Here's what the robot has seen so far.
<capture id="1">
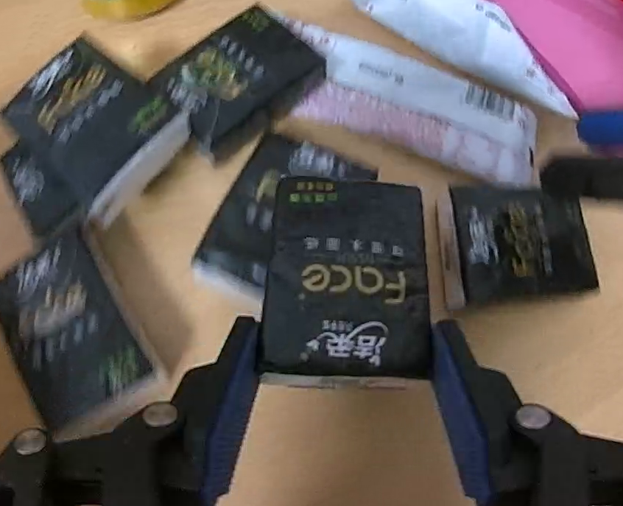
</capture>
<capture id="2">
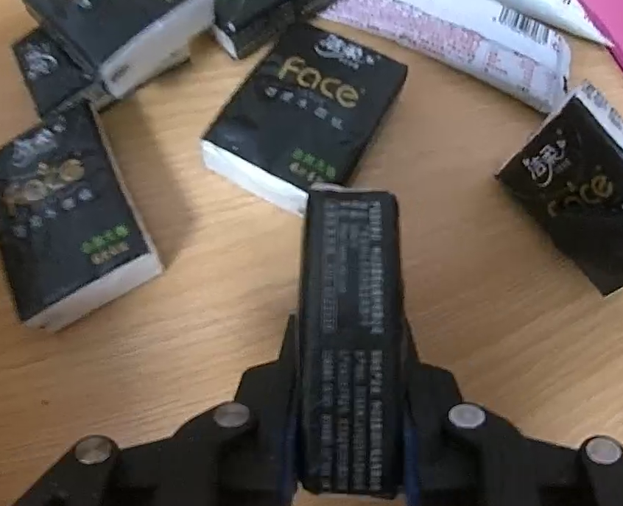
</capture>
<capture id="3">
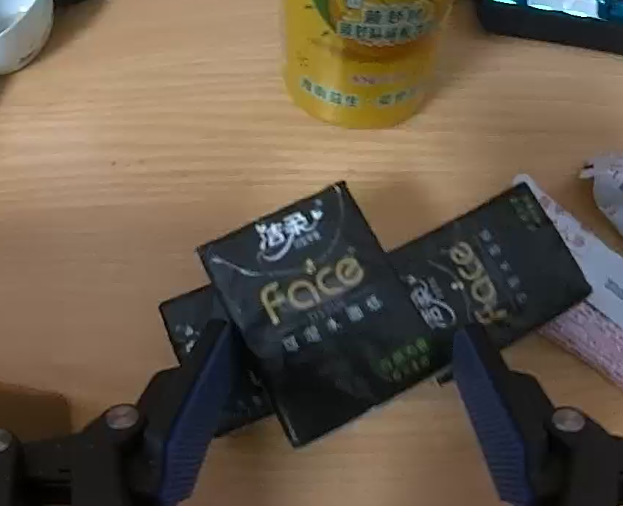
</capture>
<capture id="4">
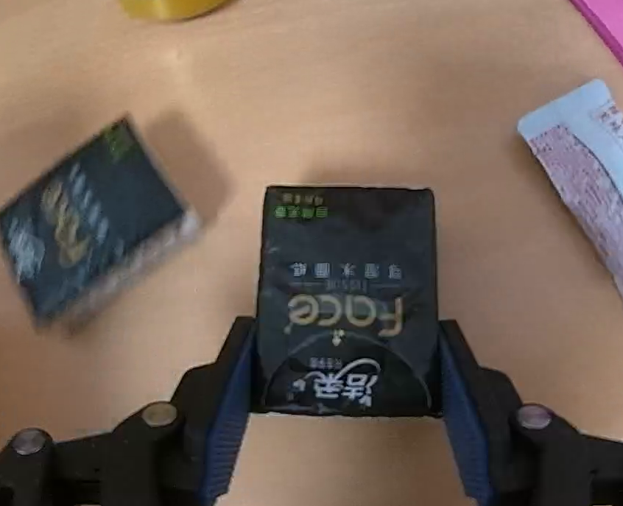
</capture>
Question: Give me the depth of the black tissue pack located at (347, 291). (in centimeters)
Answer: About 10.7 centimetres.

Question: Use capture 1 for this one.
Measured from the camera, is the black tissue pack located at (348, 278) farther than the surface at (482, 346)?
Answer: no

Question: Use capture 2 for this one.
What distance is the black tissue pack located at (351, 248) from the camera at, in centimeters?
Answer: I'd estimate 10.1 centimetres.

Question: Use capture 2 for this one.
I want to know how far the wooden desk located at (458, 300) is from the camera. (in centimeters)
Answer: Around 14.2 centimetres.

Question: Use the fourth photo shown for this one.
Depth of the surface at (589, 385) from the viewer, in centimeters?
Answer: I'd estimate 12.8 centimetres.

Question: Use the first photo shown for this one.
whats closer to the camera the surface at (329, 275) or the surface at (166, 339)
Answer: The surface at (329, 275) is closer.

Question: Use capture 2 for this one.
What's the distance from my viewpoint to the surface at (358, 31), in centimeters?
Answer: About 16.7 centimetres.

